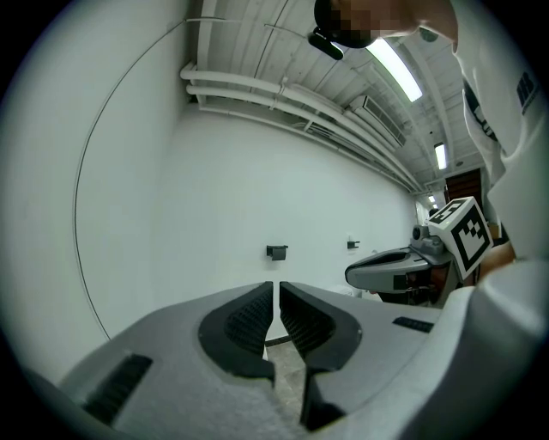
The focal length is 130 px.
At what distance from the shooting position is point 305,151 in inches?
61.04

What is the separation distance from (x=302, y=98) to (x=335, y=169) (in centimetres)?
105.4

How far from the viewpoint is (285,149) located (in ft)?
4.695

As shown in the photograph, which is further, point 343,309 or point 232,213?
point 232,213

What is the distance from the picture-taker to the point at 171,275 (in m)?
0.836

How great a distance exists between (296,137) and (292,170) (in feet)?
1.744

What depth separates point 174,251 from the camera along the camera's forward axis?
879mm

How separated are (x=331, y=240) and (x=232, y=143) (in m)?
1.552

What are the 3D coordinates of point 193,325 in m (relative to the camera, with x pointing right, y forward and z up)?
(-0.040, 0.046, -0.052)

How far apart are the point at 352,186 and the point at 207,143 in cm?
204.0

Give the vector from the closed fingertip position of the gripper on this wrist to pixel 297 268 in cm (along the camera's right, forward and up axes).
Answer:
(21.4, 115.1, -46.2)

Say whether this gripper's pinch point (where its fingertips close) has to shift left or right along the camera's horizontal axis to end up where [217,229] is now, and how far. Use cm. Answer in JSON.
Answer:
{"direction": "left", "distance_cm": 50.0}

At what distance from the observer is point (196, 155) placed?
3.437 ft

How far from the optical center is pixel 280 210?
1.284 meters

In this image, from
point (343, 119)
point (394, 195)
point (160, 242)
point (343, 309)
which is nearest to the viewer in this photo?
point (343, 309)

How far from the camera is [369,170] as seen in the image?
2144 millimetres

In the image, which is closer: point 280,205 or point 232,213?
point 232,213

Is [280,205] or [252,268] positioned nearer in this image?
[252,268]

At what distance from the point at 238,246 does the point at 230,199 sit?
0.419 meters

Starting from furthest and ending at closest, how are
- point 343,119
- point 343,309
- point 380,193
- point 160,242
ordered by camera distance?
point 380,193
point 343,119
point 160,242
point 343,309

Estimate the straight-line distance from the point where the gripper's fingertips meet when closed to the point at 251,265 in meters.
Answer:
1.083

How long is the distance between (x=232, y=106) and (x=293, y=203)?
137.6cm

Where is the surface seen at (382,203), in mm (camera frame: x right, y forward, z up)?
(2131, 2154, 296)

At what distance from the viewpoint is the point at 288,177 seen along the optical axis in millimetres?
1383

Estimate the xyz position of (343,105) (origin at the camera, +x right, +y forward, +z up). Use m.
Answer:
(0.910, 1.285, 1.510)

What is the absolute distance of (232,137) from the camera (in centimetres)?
121.0

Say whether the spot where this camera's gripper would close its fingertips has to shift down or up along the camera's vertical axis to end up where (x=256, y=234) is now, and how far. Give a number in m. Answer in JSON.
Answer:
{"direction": "down", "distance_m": 0.094}
